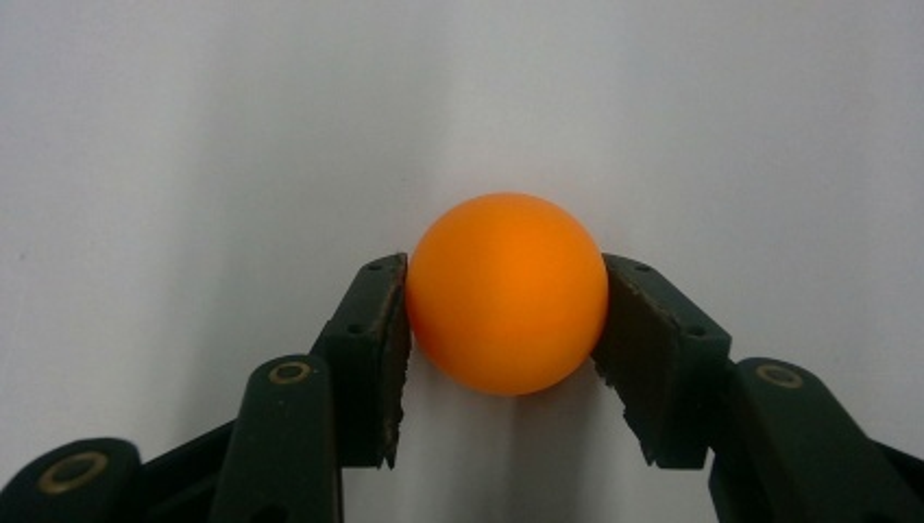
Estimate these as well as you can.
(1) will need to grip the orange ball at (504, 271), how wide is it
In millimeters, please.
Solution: roughly 34 millimeters
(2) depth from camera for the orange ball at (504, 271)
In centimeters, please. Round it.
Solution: Estimated at 7 centimeters.
